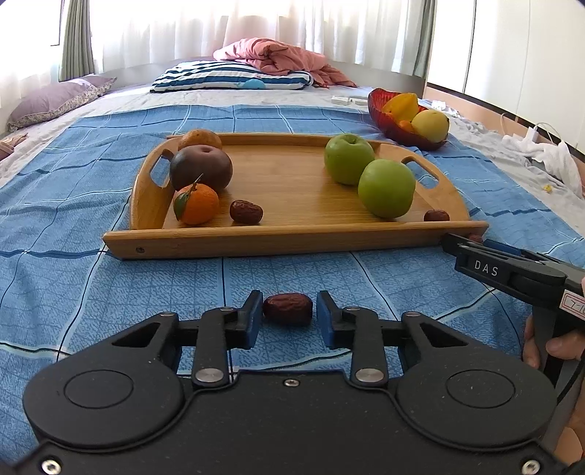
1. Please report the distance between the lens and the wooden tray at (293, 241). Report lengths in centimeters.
The range from the camera to the wooden tray at (293, 241) is 21.1 centimeters.
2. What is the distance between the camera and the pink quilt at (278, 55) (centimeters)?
From where the picture was taken, the pink quilt at (278, 55) is about 99.8 centimeters away.
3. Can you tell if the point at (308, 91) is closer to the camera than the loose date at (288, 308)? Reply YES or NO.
NO
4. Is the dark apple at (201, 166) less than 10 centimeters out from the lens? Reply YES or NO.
NO
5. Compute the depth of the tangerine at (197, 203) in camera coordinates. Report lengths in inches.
The range from the camera to the tangerine at (197, 203) is 8.5 inches.
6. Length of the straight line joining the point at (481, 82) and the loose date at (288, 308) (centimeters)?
distance from the point at (481, 82) to the loose date at (288, 308) is roughly 157.4 centimeters
